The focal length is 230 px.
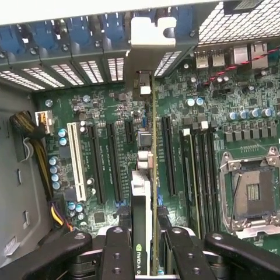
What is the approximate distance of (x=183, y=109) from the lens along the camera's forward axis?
263 mm

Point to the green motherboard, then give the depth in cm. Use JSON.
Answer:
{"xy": [217, 116], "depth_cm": 26.7}

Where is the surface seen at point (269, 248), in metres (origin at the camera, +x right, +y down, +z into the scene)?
(0.158, 0.133, 0.284)

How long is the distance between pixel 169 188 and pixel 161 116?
0.082m

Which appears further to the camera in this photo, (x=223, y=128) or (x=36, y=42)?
(x=223, y=128)

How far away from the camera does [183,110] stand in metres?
0.263

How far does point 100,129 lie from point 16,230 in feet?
0.420

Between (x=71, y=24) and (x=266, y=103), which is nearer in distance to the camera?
(x=71, y=24)

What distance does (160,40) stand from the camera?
10.8cm

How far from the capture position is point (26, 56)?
142 mm

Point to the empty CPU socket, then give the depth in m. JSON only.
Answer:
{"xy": [252, 192], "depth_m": 0.275}

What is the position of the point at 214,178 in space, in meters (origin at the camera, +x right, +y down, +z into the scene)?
(0.086, 0.045, 0.268)

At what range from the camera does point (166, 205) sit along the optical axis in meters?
0.268

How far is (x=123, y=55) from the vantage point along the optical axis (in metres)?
0.158

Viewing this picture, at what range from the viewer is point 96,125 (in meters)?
0.257

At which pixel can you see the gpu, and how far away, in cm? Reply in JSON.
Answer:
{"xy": [141, 192], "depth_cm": 13.3}

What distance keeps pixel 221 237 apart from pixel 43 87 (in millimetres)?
210

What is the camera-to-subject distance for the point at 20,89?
0.217 meters

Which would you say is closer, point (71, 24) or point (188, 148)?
point (71, 24)

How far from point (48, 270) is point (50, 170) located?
18.2 cm
